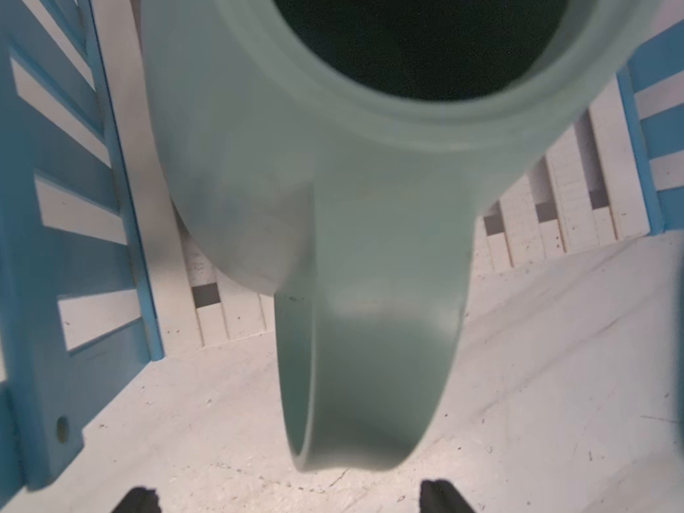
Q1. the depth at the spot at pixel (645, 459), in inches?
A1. Close to 11.7 inches.

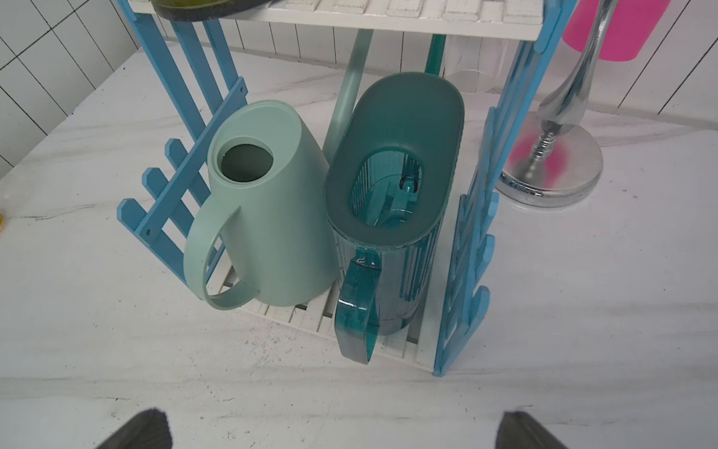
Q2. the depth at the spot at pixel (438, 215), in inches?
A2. Close to 8.8 inches.

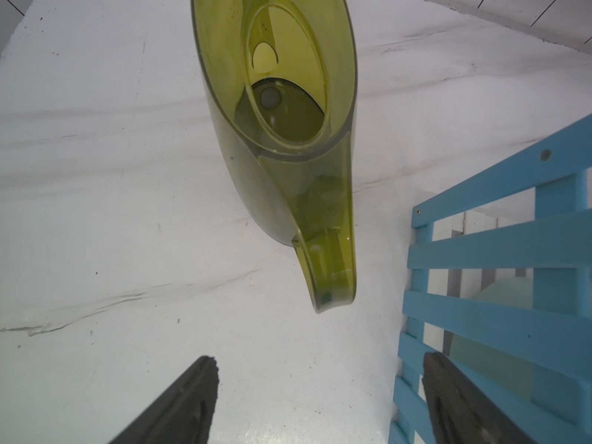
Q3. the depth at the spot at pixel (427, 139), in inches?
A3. Close to 10.2 inches.

